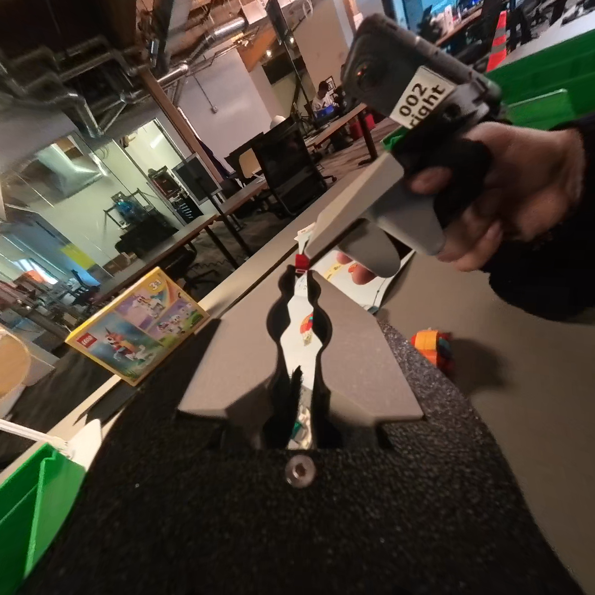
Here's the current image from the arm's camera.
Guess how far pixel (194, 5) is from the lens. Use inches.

161.4 in

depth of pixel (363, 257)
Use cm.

17.6 cm

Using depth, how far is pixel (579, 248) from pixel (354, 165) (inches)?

164.9 in

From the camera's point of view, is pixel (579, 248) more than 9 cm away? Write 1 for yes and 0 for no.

1

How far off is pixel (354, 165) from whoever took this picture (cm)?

380.7 cm

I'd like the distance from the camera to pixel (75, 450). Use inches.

16.6 in

